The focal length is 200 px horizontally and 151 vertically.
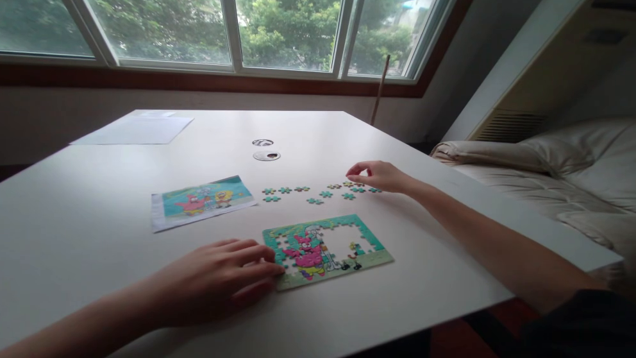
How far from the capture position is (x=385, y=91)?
1679 mm

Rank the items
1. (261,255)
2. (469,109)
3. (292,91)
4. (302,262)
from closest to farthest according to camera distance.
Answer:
(261,255) → (302,262) → (292,91) → (469,109)

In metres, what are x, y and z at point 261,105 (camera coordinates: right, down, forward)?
(-0.426, -0.729, 1.442)

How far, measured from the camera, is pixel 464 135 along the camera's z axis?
167.1cm

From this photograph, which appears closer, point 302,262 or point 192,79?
point 302,262

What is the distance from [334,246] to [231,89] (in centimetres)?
151.0

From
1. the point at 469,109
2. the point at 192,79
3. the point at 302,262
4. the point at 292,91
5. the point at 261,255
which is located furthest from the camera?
the point at 469,109

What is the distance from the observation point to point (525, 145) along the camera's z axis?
4.856 feet

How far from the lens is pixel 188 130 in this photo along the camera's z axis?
3.743 ft

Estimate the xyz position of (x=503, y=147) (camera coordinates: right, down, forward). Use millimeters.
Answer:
(1264, -289, 1422)

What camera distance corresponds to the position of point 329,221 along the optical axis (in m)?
0.307

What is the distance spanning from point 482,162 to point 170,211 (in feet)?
5.646

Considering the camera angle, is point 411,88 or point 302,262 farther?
point 411,88

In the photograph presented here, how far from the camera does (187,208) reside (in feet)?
1.005

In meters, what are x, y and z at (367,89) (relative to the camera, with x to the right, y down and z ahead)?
(0.395, -0.957, 1.610)

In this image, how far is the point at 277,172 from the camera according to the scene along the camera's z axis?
127.0 cm

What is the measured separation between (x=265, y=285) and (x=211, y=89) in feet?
5.073

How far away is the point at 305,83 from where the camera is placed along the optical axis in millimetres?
1422

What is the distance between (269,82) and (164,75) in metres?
0.615

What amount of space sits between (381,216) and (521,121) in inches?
83.50

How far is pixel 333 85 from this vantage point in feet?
4.962

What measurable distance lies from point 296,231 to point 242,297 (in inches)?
4.65

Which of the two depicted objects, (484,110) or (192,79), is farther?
(484,110)
